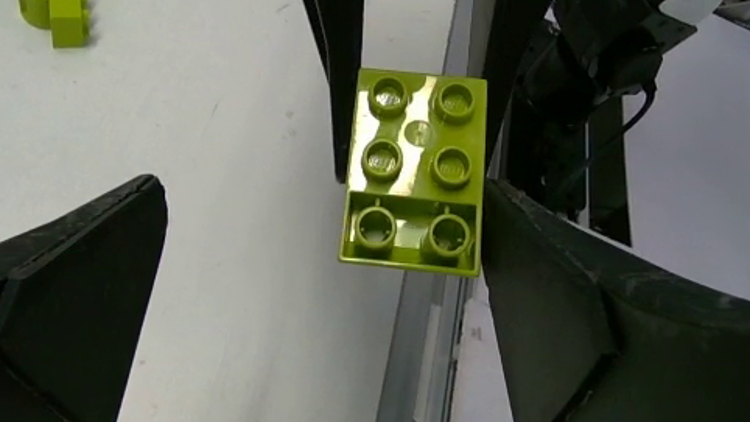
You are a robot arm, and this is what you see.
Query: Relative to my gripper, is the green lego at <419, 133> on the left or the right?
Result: right
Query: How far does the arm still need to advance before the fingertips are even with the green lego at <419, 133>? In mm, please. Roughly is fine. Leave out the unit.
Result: 9
